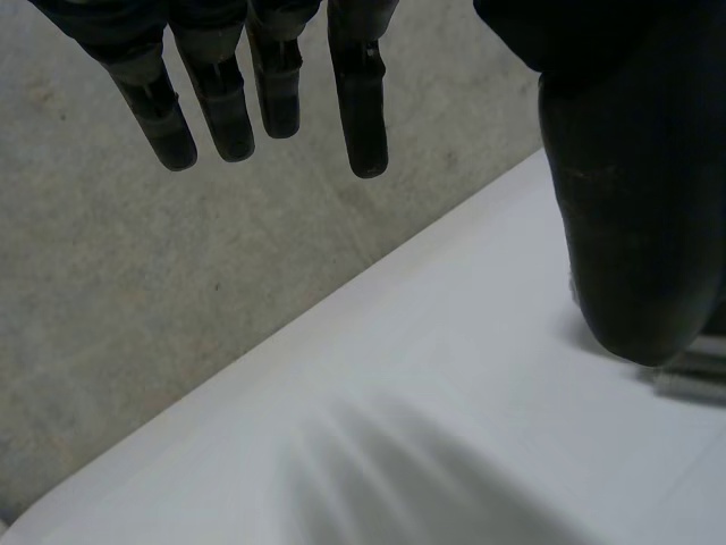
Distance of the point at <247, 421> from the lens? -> Roughly 41.8cm from the viewpoint.
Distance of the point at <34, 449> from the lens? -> Roughly 54.5cm from the viewpoint.
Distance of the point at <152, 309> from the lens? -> Roughly 58.5cm from the viewpoint.
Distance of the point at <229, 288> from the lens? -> Roughly 62.0cm from the viewpoint.
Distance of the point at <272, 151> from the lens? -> Roughly 63.3cm from the viewpoint.
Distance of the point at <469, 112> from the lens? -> Roughly 74.9cm from the viewpoint.
